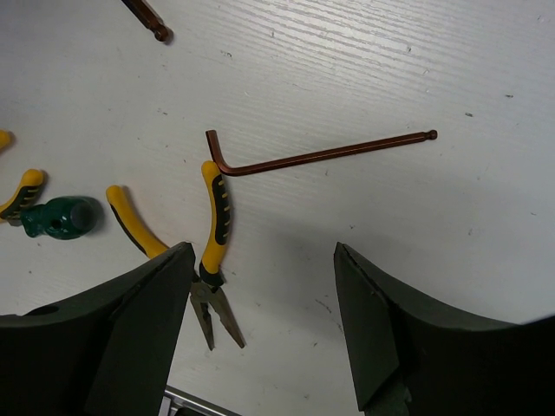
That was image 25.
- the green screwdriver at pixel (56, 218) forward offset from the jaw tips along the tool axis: 0.07 m
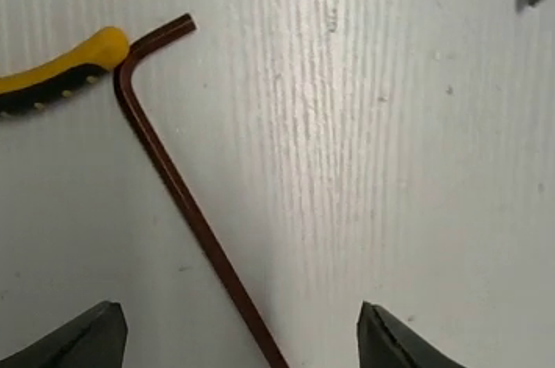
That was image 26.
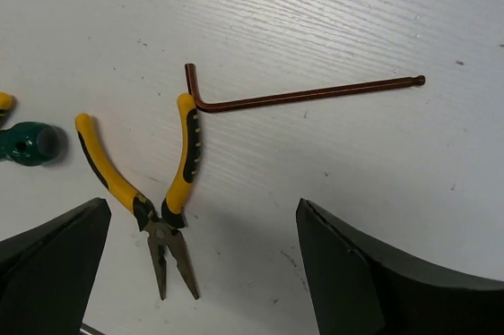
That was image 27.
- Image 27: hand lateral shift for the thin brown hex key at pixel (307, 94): 0.06 m right
